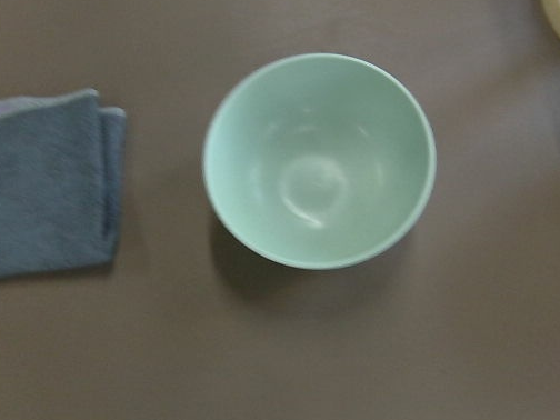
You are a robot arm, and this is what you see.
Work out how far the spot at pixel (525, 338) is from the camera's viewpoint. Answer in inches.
12.8 in
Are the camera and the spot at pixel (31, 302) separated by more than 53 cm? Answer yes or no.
no
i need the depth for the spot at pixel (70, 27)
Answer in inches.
16.1 in
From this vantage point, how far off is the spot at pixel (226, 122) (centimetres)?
32.1 cm
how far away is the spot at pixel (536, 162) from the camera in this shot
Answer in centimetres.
35.2 cm
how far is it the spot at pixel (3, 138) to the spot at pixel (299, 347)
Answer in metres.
0.258 m
